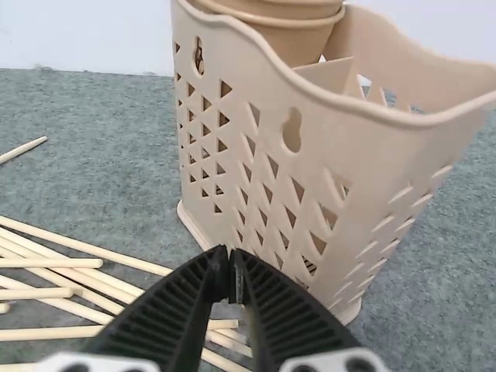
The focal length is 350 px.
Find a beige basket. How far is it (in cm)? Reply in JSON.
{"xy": [308, 174], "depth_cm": 12.6}
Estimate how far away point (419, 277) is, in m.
0.248
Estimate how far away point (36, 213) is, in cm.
24.7
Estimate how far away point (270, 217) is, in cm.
15.8
